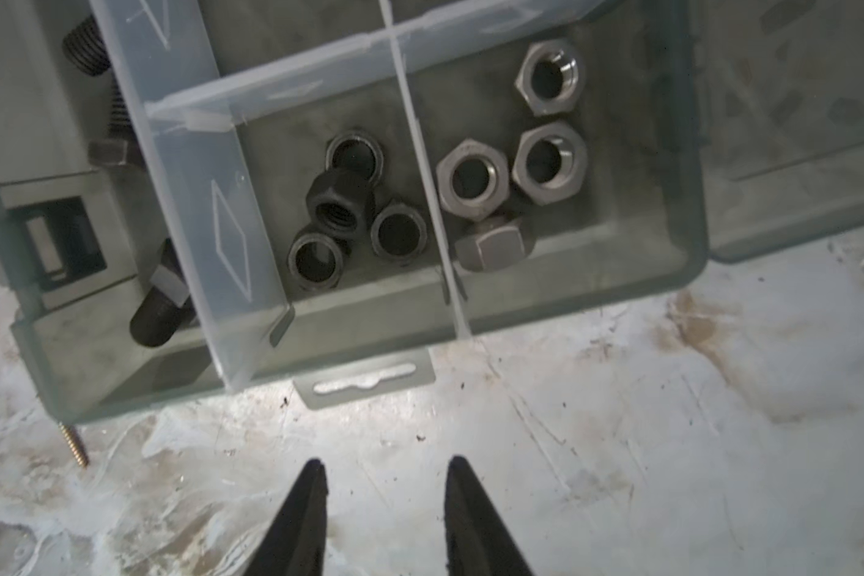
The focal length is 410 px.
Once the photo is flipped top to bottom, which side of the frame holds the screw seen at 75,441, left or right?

left

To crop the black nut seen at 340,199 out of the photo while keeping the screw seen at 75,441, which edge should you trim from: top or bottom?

top

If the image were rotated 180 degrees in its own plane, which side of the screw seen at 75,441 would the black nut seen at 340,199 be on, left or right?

left

